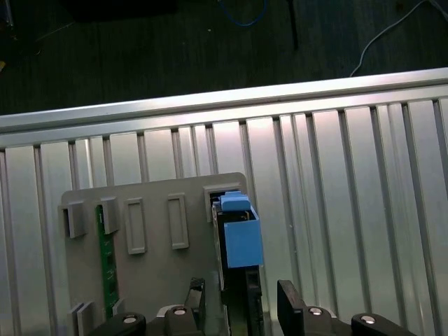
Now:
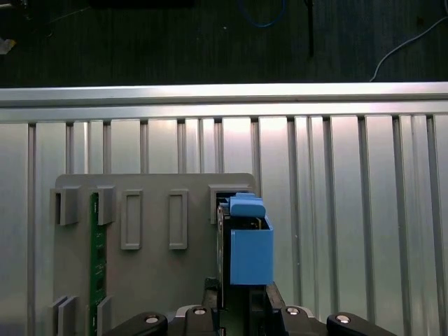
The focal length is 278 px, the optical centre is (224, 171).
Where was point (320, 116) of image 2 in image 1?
[303, 113]
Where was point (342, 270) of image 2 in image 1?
[336, 254]
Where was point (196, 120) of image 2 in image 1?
[188, 127]
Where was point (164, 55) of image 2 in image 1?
[152, 62]
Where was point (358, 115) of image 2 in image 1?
[338, 109]
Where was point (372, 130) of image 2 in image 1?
[352, 122]
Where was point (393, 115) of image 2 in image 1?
[370, 106]
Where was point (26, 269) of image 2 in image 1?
[44, 280]
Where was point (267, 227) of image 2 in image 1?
[253, 218]
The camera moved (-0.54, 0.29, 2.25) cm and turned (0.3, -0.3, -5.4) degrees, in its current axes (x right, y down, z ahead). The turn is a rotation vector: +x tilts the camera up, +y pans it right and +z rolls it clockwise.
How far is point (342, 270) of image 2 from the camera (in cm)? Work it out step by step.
Match in image 1: (336, 254)
Lens distortion: small
Without the rotation = (336, 254) rotated by (-0.3, 0.3, 5.4) degrees = (329, 266)
Disparity in x = 329 − 342 = -13 px
Pixels from centre = 329 − 224 = 105 px
Depth = (focal length × move right − pixels from centre × move ahead) / disparity = (278 × (-0.54) − 105 × 2.25) / (-13) = (-150.12 − 236.25) / (-13) = -386.37 / (-13) = 29.7 cm
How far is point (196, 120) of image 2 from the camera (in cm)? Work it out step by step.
Match in image 1: (188, 127)
Lens distortion: small
Without the rotation = (188, 127) rotated by (-0.3, 0.3, 5.4) degrees = (194, 125)
Disparity in y = 125 − 120 = 5 px, too small to triangulate
Depth ≈ 29.8 cm
